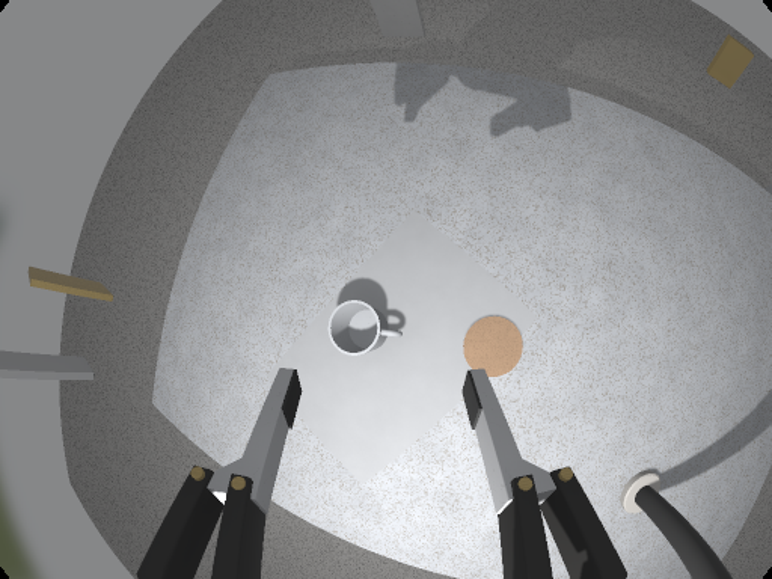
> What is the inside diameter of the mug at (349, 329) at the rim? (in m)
Approx. 0.076 m.
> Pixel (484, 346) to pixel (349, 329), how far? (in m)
Approx. 0.233 m.
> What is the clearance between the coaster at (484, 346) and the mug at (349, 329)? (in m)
Approx. 0.100 m.
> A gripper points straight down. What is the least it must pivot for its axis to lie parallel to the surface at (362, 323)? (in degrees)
Approx. 89 deg.
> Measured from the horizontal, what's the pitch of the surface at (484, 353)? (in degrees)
Approx. 0 deg.
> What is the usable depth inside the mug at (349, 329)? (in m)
Approx. 0.066 m.
